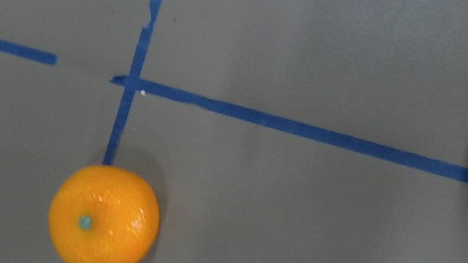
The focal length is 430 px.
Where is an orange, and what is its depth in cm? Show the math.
Location: (103, 213)
Edge pixels: (48, 220), (158, 220)
Apparent size = 158 - 48 = 110 px
True size ~ 7.4 cm
Depth = focal length * true size / apparent size = 430 * 7.4 / 110 = 28.9 cm
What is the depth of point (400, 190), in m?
0.299
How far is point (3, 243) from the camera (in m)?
0.359
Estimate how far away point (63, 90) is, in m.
0.357
